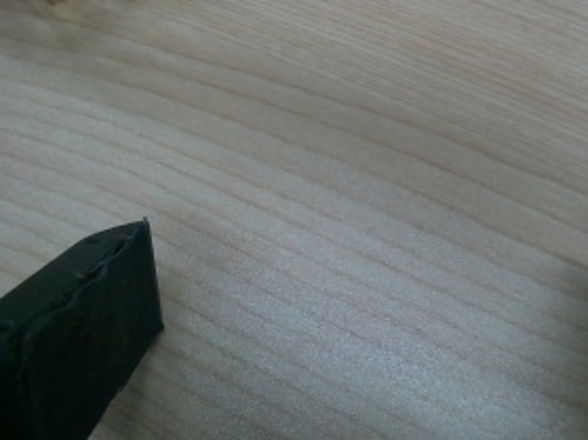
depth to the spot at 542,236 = 3.9 in
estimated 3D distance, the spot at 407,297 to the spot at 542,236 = 1.4 in
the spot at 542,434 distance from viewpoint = 3.2 in
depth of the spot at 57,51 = 5.4 in
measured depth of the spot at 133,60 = 5.3 in
